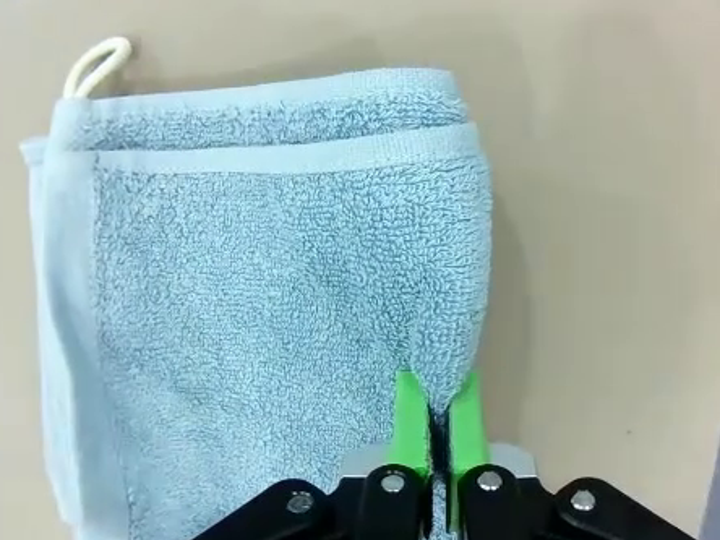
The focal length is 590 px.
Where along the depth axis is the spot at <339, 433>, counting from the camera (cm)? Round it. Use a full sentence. The estimated depth of the spot at <339, 433> from the camera is 16 centimetres.
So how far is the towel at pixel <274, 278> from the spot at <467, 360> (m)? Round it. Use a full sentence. Taking depth into account, the towel at pixel <274, 278> and the spot at <467, 360> are 0.06 metres apart.
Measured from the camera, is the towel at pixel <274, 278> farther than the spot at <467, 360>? Yes.
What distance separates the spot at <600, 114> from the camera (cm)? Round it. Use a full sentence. In this image, the depth of the spot at <600, 114> is roughly 18 centimetres.
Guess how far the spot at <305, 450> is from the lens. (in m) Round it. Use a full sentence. The spot at <305, 450> lies at roughly 0.16 metres from the camera.
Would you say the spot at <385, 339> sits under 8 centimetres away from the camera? No.
